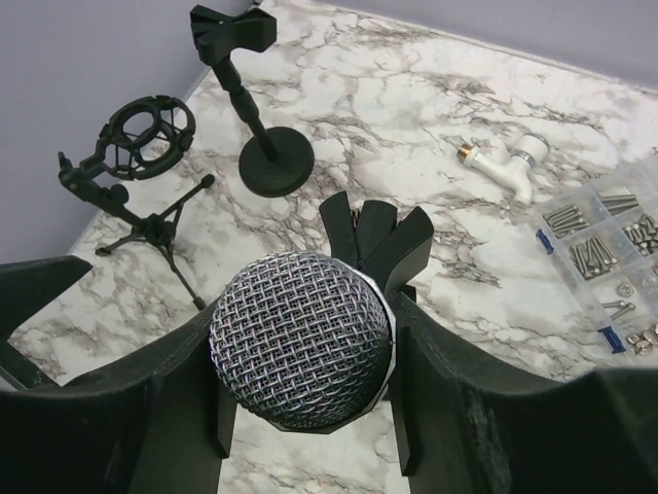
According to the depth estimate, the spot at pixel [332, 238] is 17.9 centimetres from the camera.
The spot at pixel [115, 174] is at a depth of 38.4 centimetres.
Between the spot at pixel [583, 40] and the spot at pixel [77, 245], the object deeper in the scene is the spot at pixel [77, 245].
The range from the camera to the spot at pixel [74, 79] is 53.4 centimetres.
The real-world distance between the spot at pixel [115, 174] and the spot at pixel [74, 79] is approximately 25.6 centimetres.
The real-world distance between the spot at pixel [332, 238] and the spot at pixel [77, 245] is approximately 57.5 centimetres.
